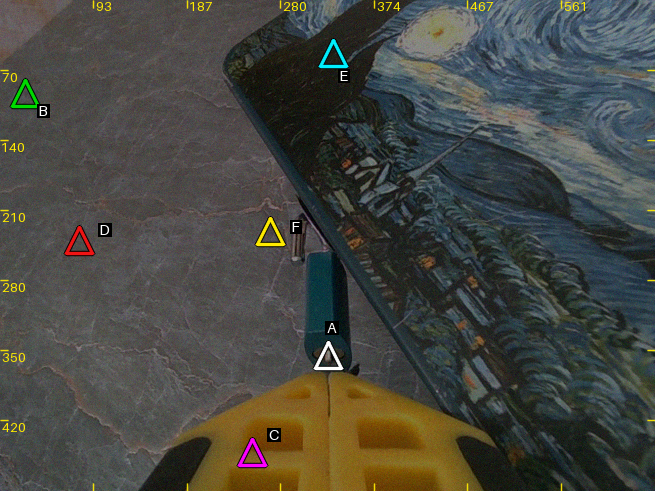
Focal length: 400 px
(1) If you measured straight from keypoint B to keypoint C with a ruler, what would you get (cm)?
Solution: 46.3
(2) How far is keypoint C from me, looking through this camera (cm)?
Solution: 6.1
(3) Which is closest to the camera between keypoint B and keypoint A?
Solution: keypoint A
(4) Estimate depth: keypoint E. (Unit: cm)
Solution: 13.0
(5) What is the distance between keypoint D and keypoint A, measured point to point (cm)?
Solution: 21.6
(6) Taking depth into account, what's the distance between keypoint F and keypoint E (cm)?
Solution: 9.5
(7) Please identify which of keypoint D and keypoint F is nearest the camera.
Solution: keypoint F
